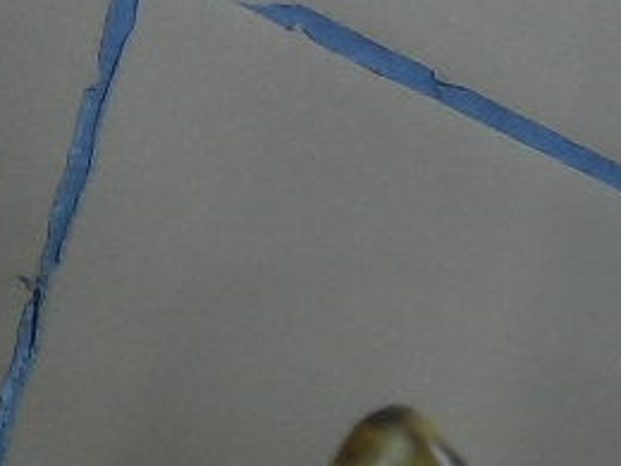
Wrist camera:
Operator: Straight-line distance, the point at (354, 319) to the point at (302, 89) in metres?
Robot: 0.083 m
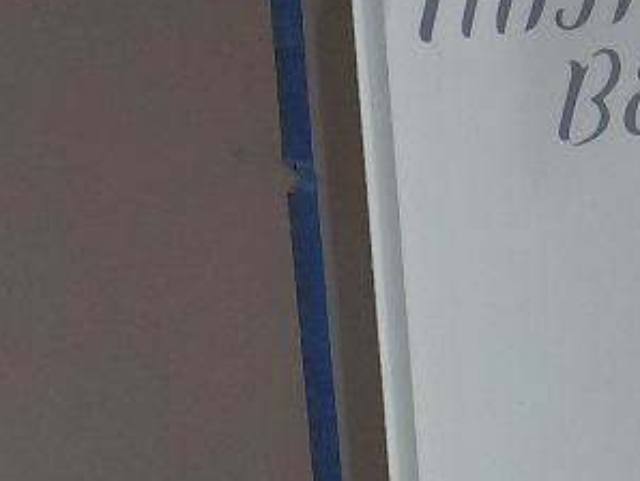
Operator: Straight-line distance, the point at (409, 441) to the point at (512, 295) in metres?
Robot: 0.060 m
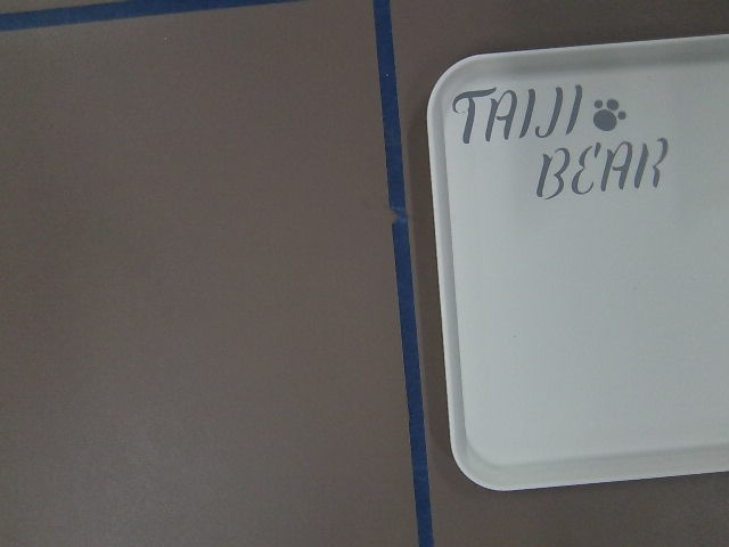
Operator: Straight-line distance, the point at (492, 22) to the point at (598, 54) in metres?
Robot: 0.065 m
